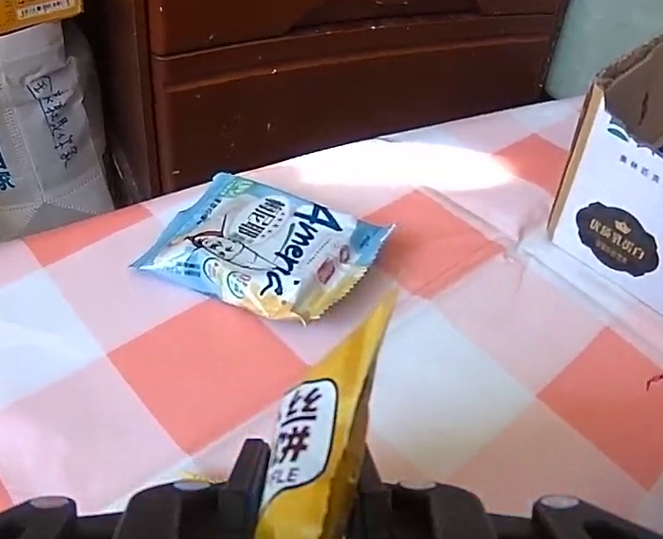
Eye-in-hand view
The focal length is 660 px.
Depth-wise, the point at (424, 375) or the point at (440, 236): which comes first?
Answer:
point at (424, 375)
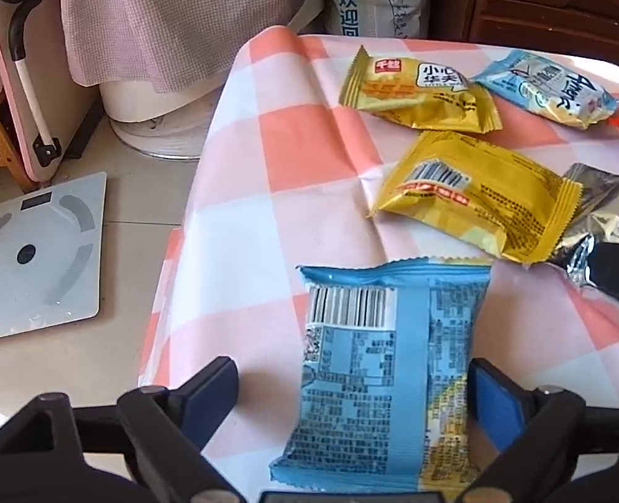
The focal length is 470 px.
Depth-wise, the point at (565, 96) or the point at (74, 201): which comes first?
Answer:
point at (565, 96)
